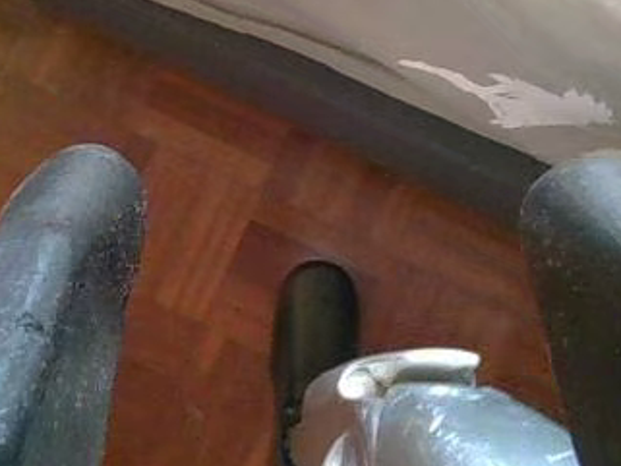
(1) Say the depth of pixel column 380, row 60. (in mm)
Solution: I'd say 364 mm.
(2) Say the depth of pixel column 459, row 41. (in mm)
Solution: I'd say 321 mm.
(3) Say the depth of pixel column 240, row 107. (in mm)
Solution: I'd say 697 mm.
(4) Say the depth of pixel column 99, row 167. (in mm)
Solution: I'd say 94 mm.
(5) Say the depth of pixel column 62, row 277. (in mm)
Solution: I'd say 70 mm.
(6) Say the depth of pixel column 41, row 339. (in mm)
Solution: I'd say 64 mm.
